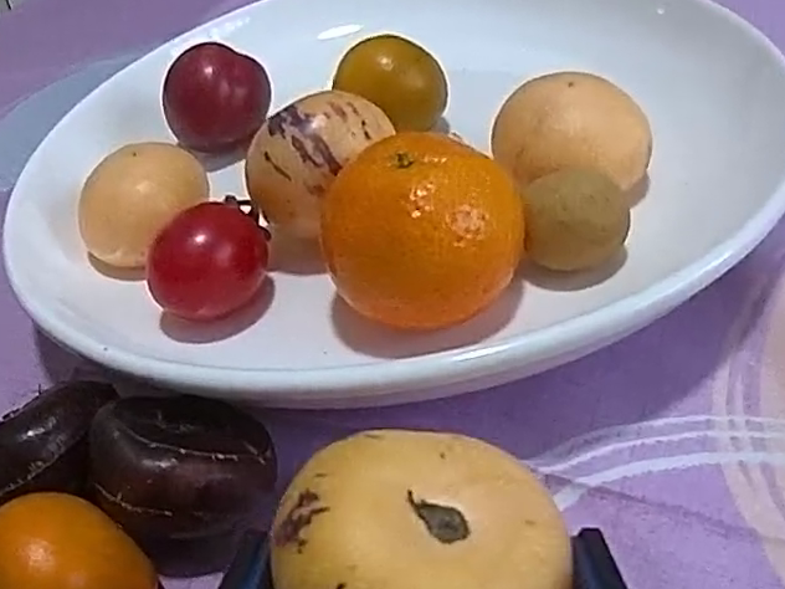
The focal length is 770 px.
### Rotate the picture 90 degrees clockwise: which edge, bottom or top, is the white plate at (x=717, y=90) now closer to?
bottom

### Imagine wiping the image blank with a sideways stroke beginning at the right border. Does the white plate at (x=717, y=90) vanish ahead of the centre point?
yes

